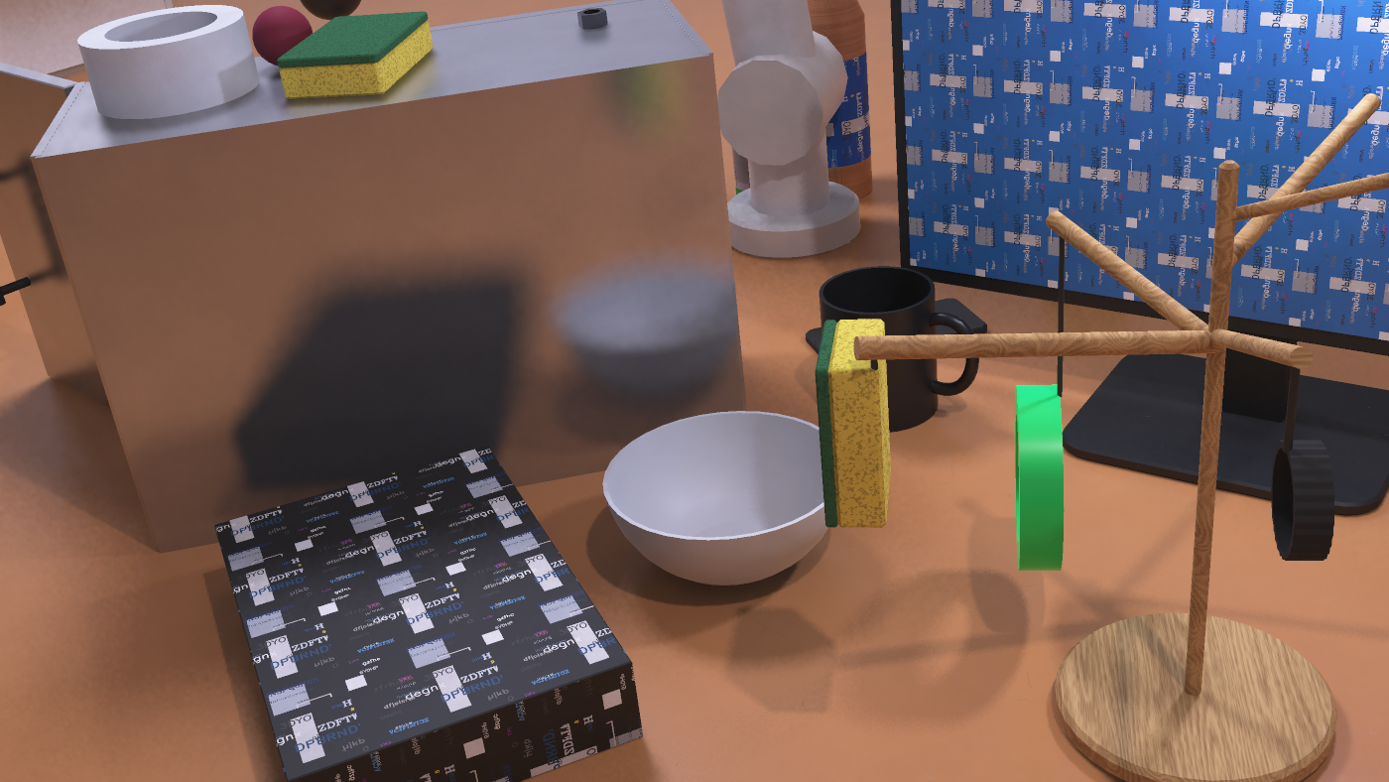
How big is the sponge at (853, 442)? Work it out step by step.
Real size ≈ 10.4 cm
Edge pixels: (848, 320), (857, 527)
Size in pixels = √((857 − 848)² + (527 − 320)²) = 207 px
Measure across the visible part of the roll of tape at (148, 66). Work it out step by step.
Real size ≈ 10.8 cm
Edge pixels: (90, 81), (250, 42)
Size in pixels = √((250 − 90)² + (81 − 42)²) = 165 px
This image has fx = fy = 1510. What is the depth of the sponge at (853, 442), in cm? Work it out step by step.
Distance = focal length × real size / size in pixels = 1510 × 10.4 / 207 = 75.9 cm
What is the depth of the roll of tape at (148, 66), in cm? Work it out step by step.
Distance = focal length × real size / size in pixels = 1510 × 10.8 / 165 = 98.8 cm
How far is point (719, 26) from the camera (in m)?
2.265
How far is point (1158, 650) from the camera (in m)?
0.872
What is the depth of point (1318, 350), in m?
1.196
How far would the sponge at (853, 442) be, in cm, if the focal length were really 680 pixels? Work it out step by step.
Distance = focal length × real size / size in pixels = 680 × 10.4 / 207 = 34.2 cm
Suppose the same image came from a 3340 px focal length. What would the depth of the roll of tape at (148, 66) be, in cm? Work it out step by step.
Distance = focal length × real size / size in pixels = 3340 × 10.8 / 165 = 218.6 cm
